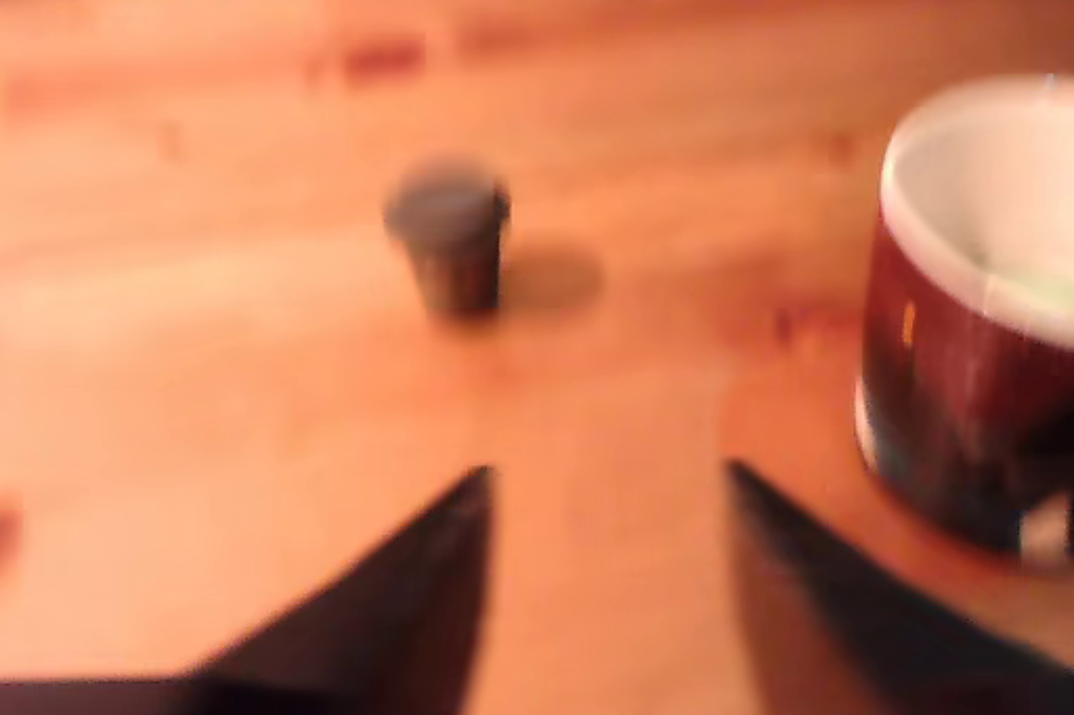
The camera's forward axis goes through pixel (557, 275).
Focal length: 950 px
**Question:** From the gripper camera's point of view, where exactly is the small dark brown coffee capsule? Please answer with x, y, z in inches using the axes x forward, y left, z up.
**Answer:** (10.1, 1.2, 0.4)

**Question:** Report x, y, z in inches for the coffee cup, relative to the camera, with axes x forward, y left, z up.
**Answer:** (6.7, -3.5, -0.4)

